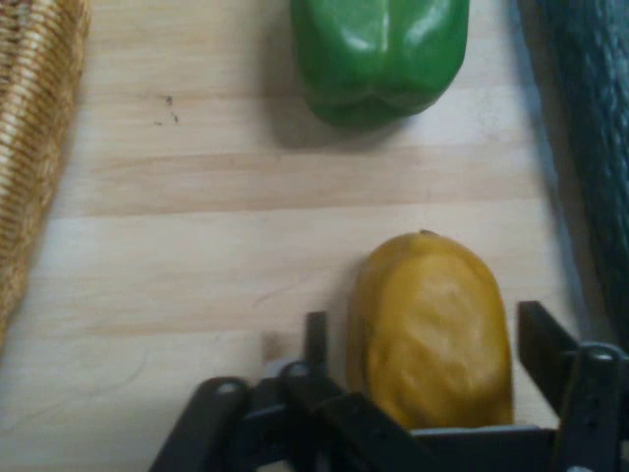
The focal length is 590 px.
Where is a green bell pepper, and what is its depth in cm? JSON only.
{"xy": [376, 61], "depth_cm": 19.4}
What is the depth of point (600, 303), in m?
0.232
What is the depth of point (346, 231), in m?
0.237
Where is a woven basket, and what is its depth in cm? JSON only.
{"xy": [42, 31], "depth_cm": 17.8}
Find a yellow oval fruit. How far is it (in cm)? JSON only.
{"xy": [428, 356], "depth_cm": 16.5}
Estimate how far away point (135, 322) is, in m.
0.232
